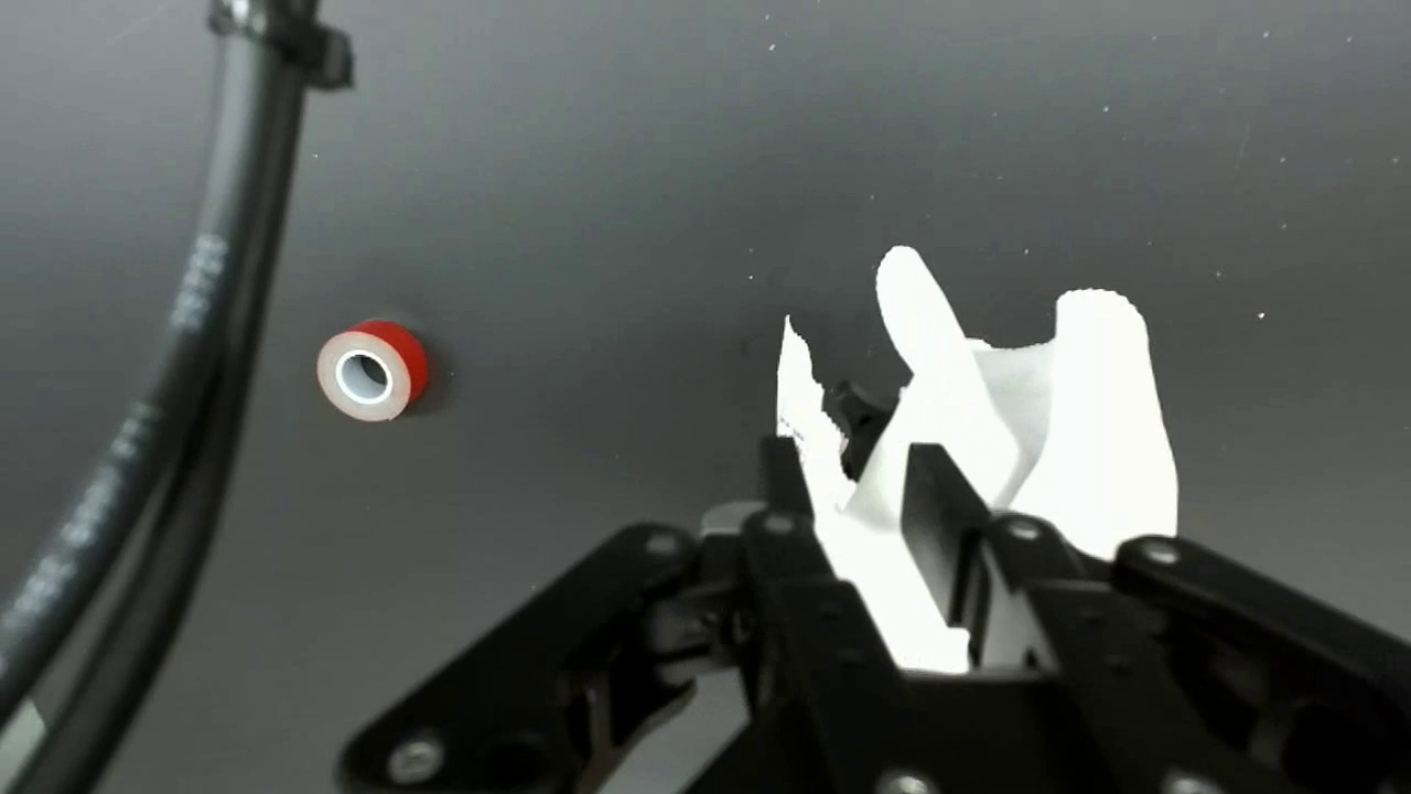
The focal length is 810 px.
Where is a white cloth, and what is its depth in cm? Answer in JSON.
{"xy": [1085, 459], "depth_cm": 19.4}
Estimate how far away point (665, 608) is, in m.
0.115
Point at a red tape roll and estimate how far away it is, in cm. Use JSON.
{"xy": [375, 373], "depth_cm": 45.3}
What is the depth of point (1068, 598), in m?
0.102
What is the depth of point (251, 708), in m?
0.583
